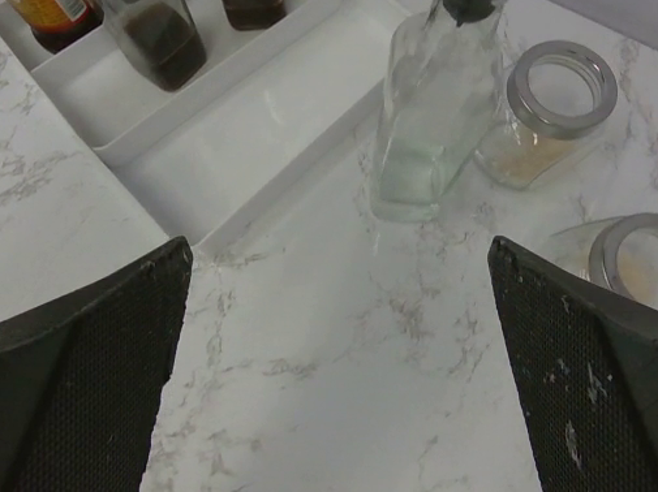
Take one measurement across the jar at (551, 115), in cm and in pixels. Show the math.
Real size ~ 11.2 cm
Endpoints: (520, 189), (581, 45)
Size in the image = sqrt((581 - 520)**2 + (189 - 45)**2) = 156 px
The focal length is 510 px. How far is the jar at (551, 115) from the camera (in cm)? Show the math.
Distance = focal length * real size / size in the image = 510 * 11.2 / 156 = 36.6 cm
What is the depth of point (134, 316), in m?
0.111
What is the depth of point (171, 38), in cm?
39.4
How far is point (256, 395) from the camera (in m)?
0.364
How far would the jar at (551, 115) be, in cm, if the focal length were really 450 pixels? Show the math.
Distance = focal length * real size / size in the image = 450 * 11.2 / 156 = 32.3 cm
